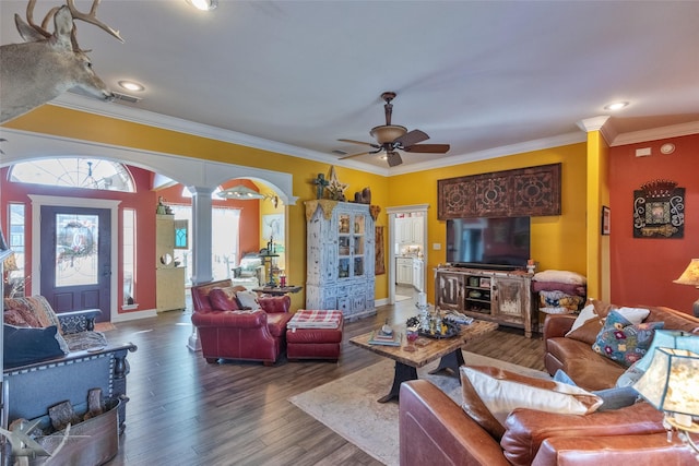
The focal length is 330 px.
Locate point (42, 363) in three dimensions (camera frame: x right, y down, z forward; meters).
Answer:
(-1.88, 0.80, 2.00)

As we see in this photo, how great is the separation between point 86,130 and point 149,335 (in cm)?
292

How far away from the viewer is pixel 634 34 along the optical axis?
7.48 ft

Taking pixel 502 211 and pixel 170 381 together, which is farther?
pixel 502 211

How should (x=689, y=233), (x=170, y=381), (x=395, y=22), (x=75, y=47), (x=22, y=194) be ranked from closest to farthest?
(x=75, y=47)
(x=395, y=22)
(x=170, y=381)
(x=689, y=233)
(x=22, y=194)

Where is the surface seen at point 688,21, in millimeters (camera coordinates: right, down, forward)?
(2216, -1385, 2135)

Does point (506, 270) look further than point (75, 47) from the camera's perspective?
Yes

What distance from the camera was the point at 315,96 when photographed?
335 centimetres

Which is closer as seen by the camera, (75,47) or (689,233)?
(75,47)

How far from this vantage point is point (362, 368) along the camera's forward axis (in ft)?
11.7

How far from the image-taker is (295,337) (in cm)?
367

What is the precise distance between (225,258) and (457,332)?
272 inches

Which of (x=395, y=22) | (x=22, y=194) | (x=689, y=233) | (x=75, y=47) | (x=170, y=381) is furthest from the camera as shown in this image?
(x=22, y=194)

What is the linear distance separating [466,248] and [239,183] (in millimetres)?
5779

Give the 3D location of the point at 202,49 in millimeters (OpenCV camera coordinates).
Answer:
(-1123, -1403, 2498)

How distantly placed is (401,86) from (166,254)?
18.0 ft

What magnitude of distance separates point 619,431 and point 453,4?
2271mm

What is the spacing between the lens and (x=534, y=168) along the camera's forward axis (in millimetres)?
4965

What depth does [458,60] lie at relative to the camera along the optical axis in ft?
8.70

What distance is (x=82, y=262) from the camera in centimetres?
536

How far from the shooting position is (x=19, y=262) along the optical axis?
479cm

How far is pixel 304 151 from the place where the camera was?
5.38 meters

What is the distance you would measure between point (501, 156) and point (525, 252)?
161cm
